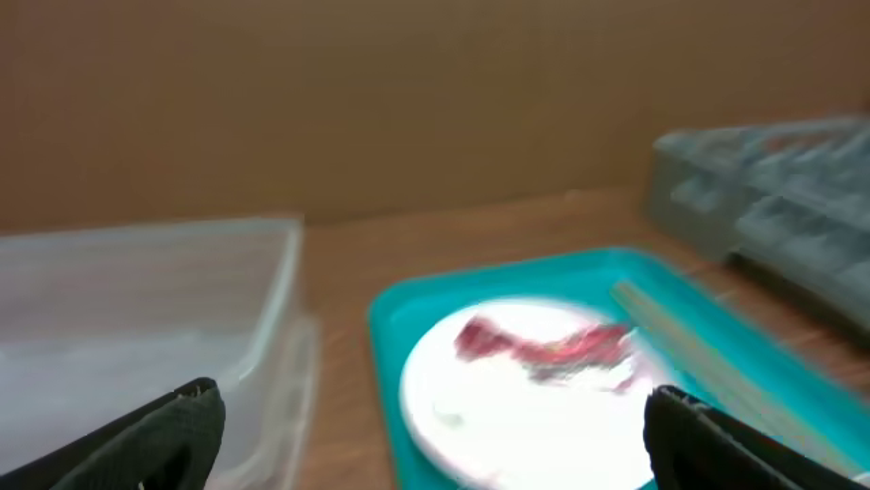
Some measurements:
Prompt: For a straight-on approach to the white plate @ column 518, row 434, what lateral and vertical repositioning does the gripper need first in mm? No need to be exact.
Response: 54 millimetres right and 166 millimetres down to line up with the white plate @ column 518, row 434.

